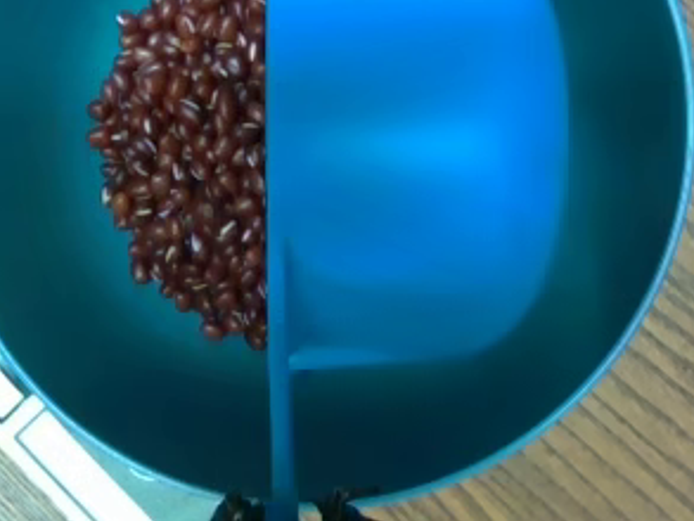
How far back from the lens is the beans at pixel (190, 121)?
21.1 cm
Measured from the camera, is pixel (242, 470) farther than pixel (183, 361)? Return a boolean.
false
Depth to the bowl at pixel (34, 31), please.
19.4 cm
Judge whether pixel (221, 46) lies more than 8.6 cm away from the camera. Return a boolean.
true
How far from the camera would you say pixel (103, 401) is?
18.5 cm
